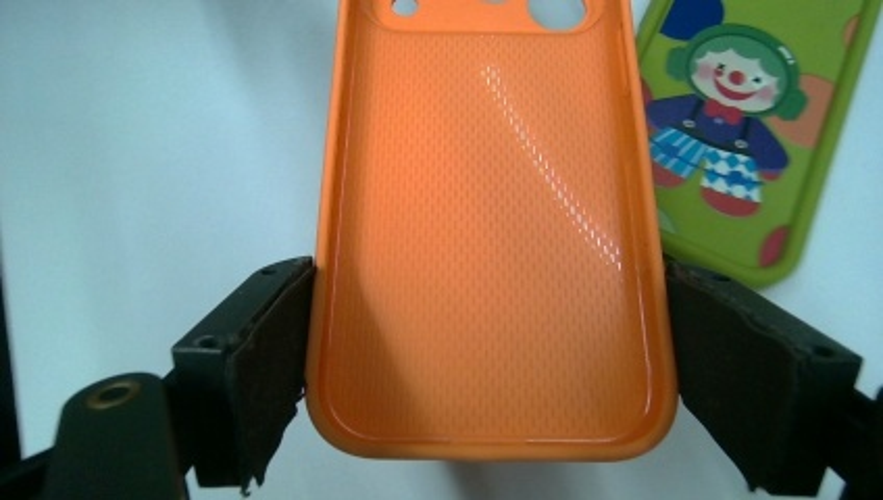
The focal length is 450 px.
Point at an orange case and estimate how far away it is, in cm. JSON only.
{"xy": [492, 344], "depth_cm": 8.7}
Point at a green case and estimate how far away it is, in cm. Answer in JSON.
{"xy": [752, 63], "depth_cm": 16.2}
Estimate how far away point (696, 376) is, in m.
0.08
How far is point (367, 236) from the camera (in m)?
0.09
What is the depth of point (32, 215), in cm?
16.7
